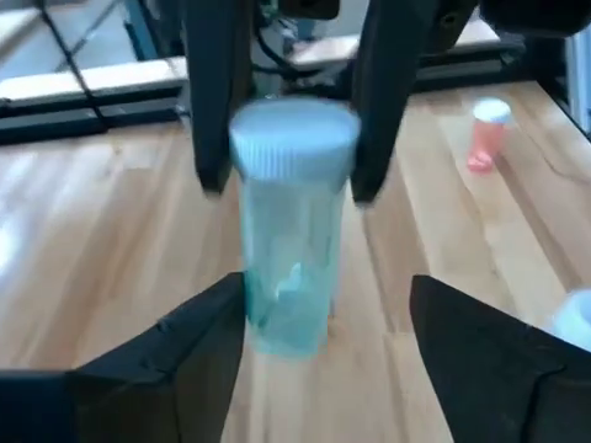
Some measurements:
**60 millimetres wide hole, the orange bottle pass or not**
Yes.

**I'd like the distance from the camera to the orange bottle. Don't use digits.**
Three hundred forty-four millimetres.

**Tell me the actual length of the orange bottle. Don't use digits.**
Sixty-eight millimetres.

